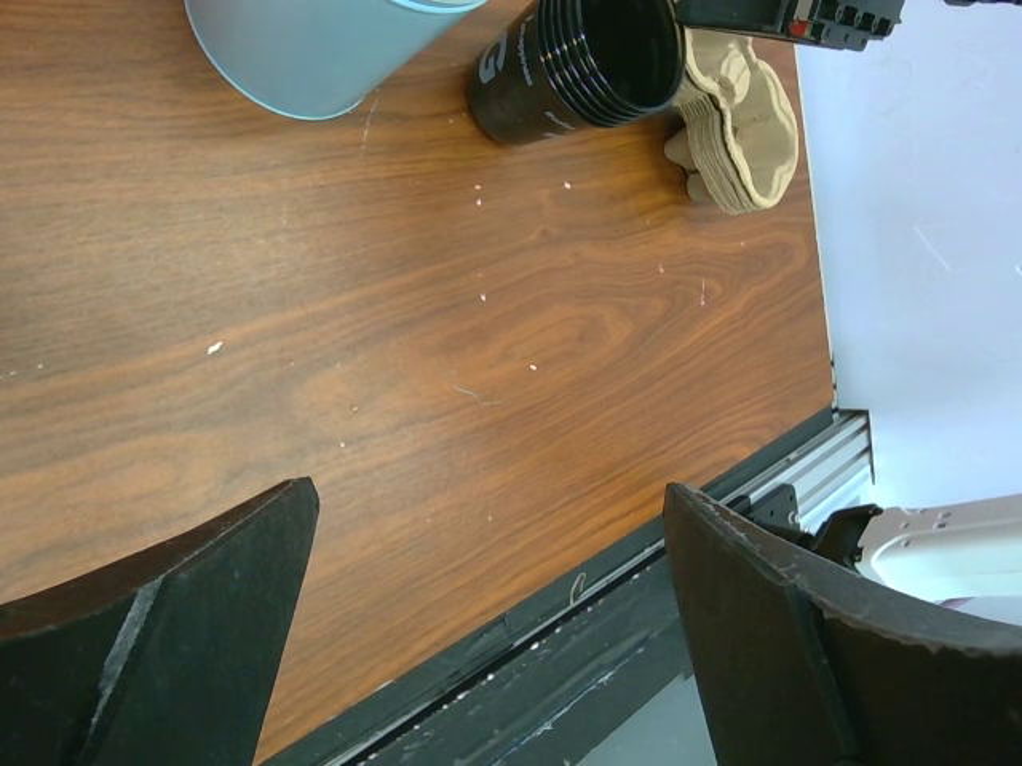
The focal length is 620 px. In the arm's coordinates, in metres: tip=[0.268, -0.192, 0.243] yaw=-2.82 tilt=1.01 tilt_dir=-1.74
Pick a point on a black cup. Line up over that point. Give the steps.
Black cup: pixel (577, 64)
Going straight down, the gripper lands at: (242, 432)
Offset right in the picture ≈ 0.137 m
Offset up in the picture ≈ 0.196 m
Picture right, in the arm's axes = (cos(yaw), sin(yaw)) = (cos(-2.82), sin(-2.82)) = (-0.949, -0.316)
Picture up, in the arm's axes = (-sin(yaw), cos(yaw)) = (0.316, -0.949)
Move = offset right × picture right + offset up × picture up = 0.137 × (-0.949, -0.316) + 0.196 × (0.316, -0.949) = (-0.068, -0.229) m
Goal = tip + move = (0.268, -0.192) + (-0.068, -0.229) = (0.200, -0.421) m
Length of the move = √((-0.068)² + (-0.229)²) = 0.239 m
Lined up already (within 0.02 m)? 0.239 ≥ 0.02, so no
